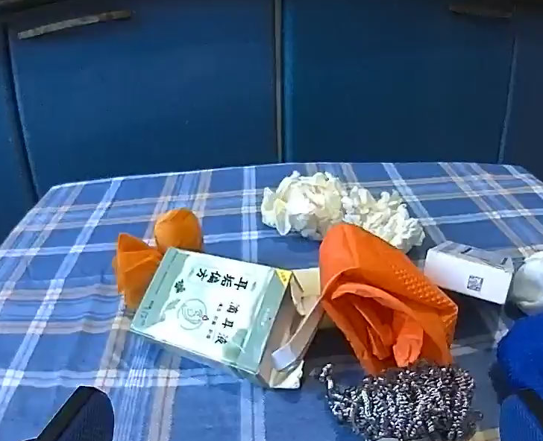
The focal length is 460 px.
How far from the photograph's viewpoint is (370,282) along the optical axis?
0.213 m

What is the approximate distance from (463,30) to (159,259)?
0.690 m

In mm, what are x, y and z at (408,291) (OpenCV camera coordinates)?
(66, 34, 214)

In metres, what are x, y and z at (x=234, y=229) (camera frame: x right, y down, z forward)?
(-0.031, 0.008, 0.390)

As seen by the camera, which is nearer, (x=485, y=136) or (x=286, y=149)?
(x=286, y=149)

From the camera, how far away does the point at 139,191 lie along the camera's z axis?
480mm

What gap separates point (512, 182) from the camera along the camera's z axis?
459mm

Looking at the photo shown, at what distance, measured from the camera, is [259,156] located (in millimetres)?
707

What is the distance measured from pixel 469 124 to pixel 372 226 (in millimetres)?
599

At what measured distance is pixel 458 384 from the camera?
17.5cm

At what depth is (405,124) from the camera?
75.9cm

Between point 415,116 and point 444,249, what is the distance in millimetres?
551

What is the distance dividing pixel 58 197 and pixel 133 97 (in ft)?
0.632

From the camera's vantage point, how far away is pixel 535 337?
208 millimetres

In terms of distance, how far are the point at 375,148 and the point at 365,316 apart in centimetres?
58.8

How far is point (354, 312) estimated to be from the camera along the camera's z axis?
21.7 cm

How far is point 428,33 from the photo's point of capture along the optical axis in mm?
694

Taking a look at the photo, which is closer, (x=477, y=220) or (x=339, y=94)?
(x=477, y=220)

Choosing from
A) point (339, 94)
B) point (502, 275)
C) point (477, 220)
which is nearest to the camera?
point (502, 275)

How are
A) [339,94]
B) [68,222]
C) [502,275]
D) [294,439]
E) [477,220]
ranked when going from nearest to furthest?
1. [294,439]
2. [502,275]
3. [477,220]
4. [68,222]
5. [339,94]

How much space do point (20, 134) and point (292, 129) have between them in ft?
1.331

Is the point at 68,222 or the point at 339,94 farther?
the point at 339,94

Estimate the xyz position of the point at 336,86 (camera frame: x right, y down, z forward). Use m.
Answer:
(0.097, -0.209, 0.690)
